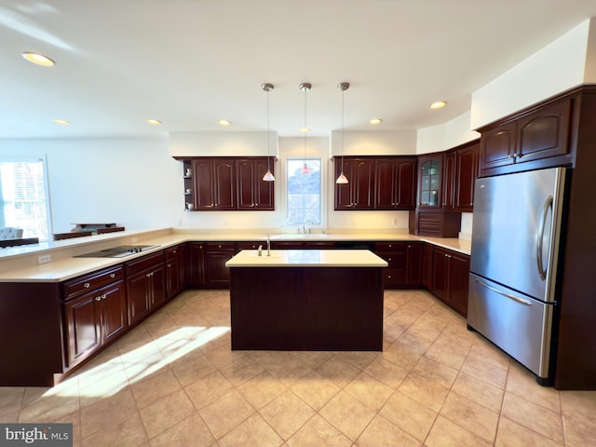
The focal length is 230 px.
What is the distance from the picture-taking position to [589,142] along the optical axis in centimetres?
168

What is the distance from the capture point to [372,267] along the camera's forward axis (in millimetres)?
2230

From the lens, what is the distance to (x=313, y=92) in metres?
2.65

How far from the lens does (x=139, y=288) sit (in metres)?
2.78

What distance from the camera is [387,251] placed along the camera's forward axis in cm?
384

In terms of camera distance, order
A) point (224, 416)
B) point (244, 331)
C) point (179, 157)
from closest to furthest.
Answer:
1. point (224, 416)
2. point (244, 331)
3. point (179, 157)

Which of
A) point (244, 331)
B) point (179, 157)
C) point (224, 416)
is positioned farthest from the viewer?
point (179, 157)

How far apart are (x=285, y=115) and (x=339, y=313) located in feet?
9.05

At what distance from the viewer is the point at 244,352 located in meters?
2.30

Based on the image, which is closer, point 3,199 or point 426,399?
point 426,399

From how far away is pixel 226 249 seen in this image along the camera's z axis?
12.9 ft

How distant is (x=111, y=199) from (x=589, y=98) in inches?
256

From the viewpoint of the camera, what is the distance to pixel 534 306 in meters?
1.89

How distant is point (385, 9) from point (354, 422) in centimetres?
276

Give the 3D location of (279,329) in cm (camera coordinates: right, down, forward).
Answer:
(-18, 107, 232)

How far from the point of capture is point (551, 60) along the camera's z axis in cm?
185

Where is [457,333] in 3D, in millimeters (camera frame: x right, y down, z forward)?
(1813, 1253, 2613)

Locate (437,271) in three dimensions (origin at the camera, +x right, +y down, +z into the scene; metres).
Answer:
(2.09, 0.72, 3.45)

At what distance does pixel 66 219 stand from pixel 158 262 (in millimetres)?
3071

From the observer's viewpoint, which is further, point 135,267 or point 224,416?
point 135,267

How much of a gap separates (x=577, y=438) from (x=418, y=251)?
2.54 meters

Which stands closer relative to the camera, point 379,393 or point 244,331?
point 379,393

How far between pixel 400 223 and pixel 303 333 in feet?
10.0
